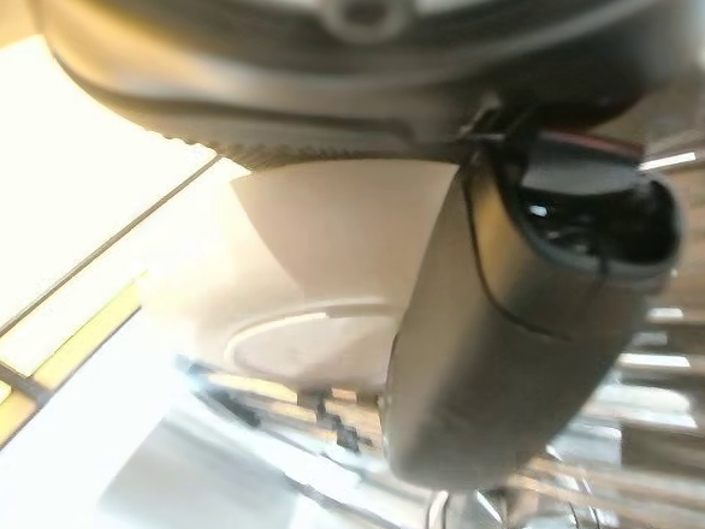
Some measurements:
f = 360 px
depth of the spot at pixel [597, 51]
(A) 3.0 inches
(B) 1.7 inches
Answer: (B)
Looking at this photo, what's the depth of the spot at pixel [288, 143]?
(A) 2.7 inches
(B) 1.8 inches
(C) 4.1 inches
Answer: (A)
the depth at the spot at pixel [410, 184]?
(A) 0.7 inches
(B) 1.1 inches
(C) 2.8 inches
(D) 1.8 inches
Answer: (C)
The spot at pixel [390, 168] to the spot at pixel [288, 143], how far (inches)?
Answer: 0.8 inches
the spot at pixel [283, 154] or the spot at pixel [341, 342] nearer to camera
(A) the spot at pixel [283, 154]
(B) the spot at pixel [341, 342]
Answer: (A)
